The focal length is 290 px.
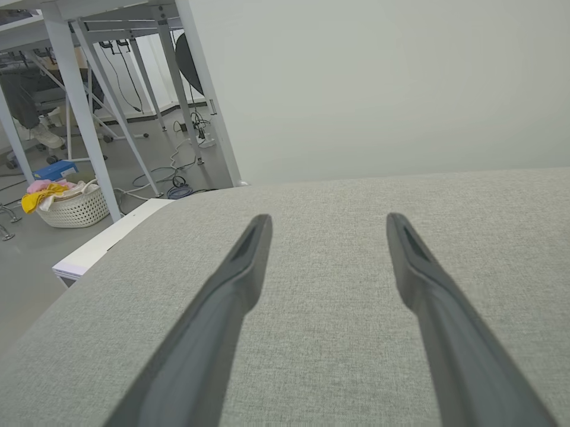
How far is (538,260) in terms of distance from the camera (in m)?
0.224

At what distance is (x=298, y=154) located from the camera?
0.694m

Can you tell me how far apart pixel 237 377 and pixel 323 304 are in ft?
0.271

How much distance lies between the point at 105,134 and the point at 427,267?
2993 millimetres

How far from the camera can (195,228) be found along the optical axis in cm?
39.5

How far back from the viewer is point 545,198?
0.956 feet

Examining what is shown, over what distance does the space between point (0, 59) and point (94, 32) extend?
1052mm

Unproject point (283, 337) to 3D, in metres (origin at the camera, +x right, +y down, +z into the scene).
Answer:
(0.000, 0.095, 0.226)

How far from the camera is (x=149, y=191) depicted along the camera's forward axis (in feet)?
4.834

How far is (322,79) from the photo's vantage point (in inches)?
22.86

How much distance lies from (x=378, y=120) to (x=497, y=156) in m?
0.273

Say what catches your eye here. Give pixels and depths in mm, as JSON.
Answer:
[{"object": "desk", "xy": [76, 101], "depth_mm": 925}, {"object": "plain pale wall", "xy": [441, 83], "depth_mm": 527}, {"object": "white basket", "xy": [76, 207], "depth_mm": 1216}]

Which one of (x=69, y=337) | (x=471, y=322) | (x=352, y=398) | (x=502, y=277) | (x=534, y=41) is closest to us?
(x=471, y=322)

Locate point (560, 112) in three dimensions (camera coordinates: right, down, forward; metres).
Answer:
(0.543, -0.200, 0.497)

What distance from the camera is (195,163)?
172.6cm

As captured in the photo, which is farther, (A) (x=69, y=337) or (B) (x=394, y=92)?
(B) (x=394, y=92)

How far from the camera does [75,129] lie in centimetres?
228.8

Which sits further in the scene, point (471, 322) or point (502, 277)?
point (502, 277)
